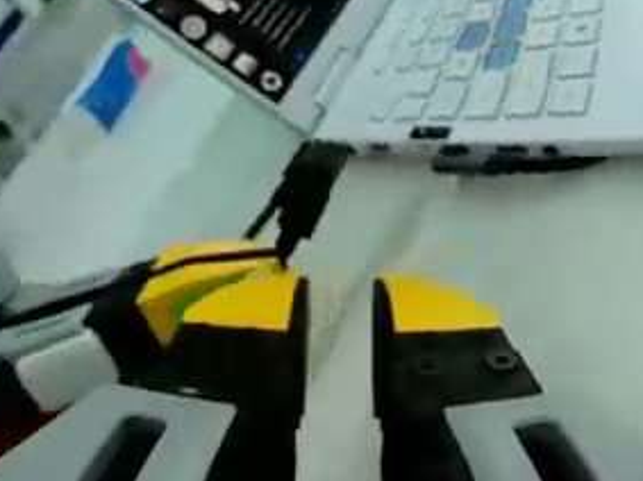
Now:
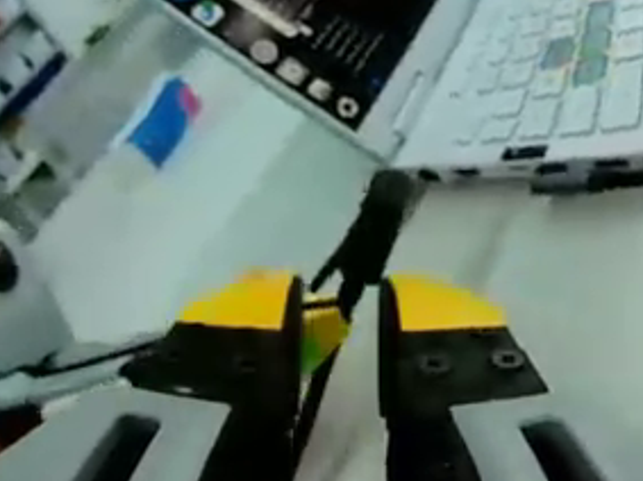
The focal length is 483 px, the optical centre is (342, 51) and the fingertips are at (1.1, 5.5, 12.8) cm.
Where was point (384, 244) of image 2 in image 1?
[314, 209]
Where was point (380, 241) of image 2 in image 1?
[310, 206]
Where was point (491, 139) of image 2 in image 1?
[403, 117]
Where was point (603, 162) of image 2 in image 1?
[503, 147]
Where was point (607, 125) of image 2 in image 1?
[511, 112]
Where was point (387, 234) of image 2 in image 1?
[317, 200]
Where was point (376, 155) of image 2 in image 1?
[297, 127]
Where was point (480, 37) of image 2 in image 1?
[404, 15]
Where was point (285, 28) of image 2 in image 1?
[214, 4]
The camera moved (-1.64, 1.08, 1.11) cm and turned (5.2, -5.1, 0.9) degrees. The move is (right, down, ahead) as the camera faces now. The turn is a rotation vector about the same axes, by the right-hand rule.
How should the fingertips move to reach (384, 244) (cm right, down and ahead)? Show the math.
In image 1: (314, 209)
Lens distortion: too large to triangulate
Depth ~ 13.5 cm
Right of the camera ~ 1.3 cm
Down from the camera ~ 5.8 cm
From the fingertips = (right, down, depth) - fingertips = (1.3, 5.8, 13.5) - (1.1, 5.5, 12.8) = (0.2, 0.3, 0.7) cm
Between the fingers? maybe
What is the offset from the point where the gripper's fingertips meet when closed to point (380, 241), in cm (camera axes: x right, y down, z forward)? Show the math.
In image 1: (310, 206)
Lens distortion: too large to triangulate
Depth ~ 13.5 cm
Right of the camera ~ 1.1 cm
Down from the camera ~ 5.7 cm
From the fingertips = (right, down, depth) - fingertips = (1.1, 5.7, 13.5) - (1.1, 5.5, 12.8) = (0.0, 0.2, 0.7) cm
Between the fingers? maybe
